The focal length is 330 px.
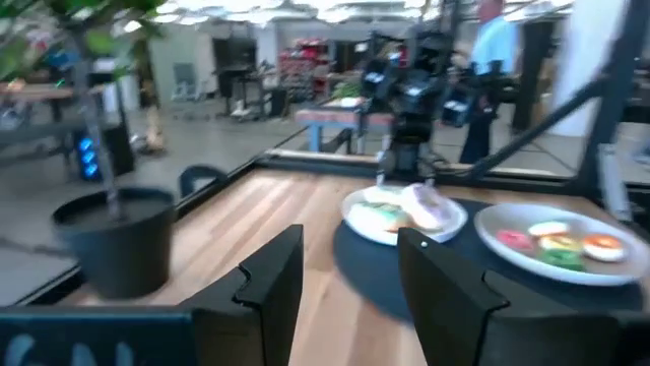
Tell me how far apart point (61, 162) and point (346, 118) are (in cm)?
334.5

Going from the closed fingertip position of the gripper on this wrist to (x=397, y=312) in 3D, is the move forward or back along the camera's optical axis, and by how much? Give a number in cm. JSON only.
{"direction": "forward", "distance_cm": 23.8}

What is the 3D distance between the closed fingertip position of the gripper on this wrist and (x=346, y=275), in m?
0.32

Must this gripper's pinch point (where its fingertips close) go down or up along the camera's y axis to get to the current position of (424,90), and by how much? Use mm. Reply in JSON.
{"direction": "up", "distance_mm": 171}

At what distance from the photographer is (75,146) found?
9.620 ft

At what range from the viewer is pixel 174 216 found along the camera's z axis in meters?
0.37

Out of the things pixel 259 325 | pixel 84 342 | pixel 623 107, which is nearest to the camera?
pixel 84 342

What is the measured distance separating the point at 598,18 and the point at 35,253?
199.45 inches

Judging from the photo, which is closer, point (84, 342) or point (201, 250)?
point (84, 342)

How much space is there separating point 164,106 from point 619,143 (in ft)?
17.65

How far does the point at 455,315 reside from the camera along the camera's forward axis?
71 millimetres

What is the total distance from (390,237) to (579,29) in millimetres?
4181

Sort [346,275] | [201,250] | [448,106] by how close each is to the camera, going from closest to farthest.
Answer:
1. [346,275]
2. [201,250]
3. [448,106]

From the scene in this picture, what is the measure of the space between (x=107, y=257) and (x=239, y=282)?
332 mm

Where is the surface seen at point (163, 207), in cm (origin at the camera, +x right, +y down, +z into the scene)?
(-19.5, 2.5, 38.9)

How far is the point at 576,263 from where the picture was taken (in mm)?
404

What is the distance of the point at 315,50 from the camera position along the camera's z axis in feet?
15.15

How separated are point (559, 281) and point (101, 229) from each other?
1.678 ft

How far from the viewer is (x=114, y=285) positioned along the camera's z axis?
345mm

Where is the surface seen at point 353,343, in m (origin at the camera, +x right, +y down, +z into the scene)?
(0.025, 0.148, 0.311)

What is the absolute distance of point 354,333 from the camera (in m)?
0.32

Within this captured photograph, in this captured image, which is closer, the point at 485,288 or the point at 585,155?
the point at 485,288

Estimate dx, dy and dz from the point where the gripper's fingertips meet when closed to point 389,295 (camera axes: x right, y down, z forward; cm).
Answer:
(6.0, 10.4, 26.3)

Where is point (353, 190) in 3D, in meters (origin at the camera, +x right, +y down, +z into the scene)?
(0.056, 0.009, 0.695)

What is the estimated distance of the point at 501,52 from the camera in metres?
2.00

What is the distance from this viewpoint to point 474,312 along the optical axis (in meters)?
0.06

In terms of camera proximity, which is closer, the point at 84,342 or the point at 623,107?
the point at 84,342
